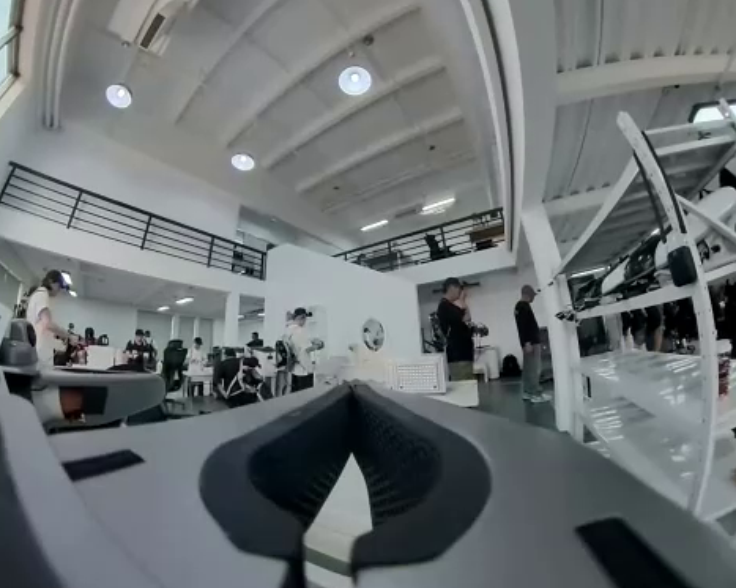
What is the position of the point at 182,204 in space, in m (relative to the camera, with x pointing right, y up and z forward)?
(-4.171, 1.932, 4.227)

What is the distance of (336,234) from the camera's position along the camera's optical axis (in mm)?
8060

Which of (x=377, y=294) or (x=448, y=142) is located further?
(x=448, y=142)

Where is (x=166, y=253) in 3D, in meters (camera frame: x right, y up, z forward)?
(-4.108, 0.745, 3.889)

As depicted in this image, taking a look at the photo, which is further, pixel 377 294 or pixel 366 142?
pixel 366 142

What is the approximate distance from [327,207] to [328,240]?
3.704 feet

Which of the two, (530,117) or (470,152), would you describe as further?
(470,152)

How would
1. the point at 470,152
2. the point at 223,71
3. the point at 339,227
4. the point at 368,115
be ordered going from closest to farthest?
the point at 223,71, the point at 368,115, the point at 470,152, the point at 339,227

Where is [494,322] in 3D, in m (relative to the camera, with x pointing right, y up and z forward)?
(2.736, -0.653, 4.904)

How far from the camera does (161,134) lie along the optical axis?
369.0 centimetres

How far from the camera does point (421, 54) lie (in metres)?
3.188

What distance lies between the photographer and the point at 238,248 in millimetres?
5377

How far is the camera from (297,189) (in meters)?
6.596

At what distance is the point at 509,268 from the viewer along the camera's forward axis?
458.3 centimetres

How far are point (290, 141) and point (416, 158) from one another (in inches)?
132.16

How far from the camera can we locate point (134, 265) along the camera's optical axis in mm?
3318

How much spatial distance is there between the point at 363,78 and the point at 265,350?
17.097ft

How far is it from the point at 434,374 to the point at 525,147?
1.760 m

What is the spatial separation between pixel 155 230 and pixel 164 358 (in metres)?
2.677

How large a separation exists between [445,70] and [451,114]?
44.03 inches

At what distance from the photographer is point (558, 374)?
80.55 inches

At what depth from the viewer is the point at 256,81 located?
135.27 inches

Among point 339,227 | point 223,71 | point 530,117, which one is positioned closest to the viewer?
point 530,117
